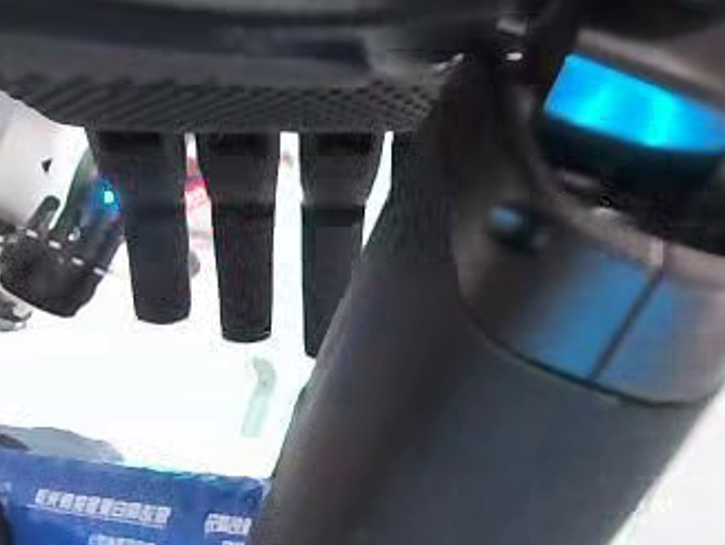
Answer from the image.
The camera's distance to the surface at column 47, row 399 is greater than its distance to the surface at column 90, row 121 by 339 millimeters.
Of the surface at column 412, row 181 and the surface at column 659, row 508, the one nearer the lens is the surface at column 412, row 181.
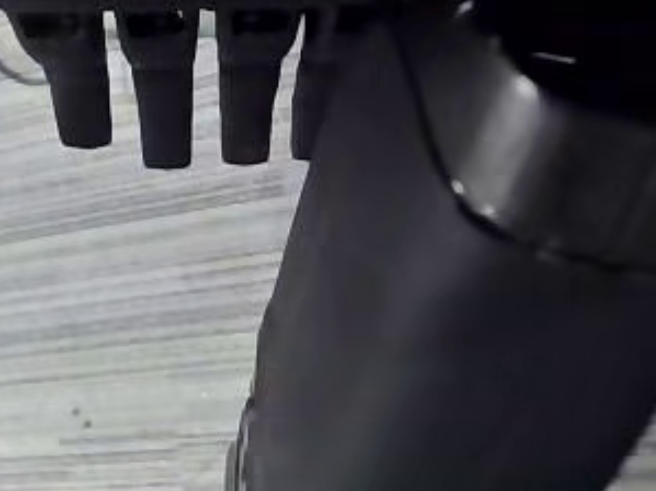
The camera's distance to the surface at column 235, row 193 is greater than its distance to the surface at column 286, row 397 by 547 millimeters.
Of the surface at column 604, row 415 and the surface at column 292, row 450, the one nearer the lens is the surface at column 604, row 415.
